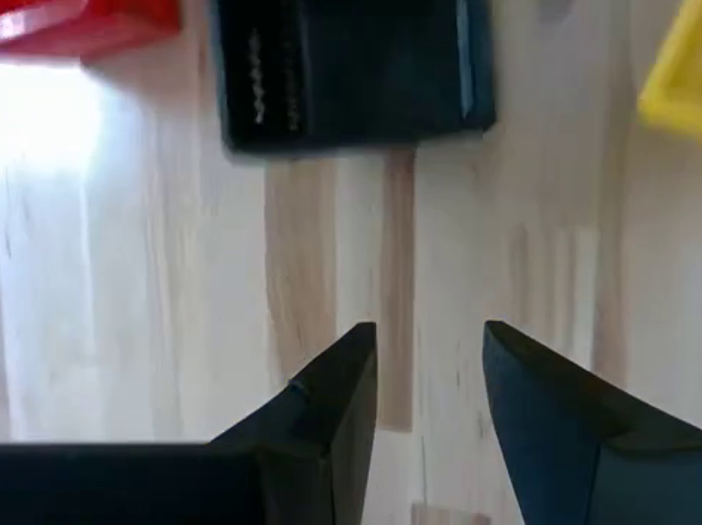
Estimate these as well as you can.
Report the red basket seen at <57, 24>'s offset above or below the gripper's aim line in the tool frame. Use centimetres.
up 8.7 centimetres
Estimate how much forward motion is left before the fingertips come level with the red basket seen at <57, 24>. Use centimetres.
16.8 centimetres
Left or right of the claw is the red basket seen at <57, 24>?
left
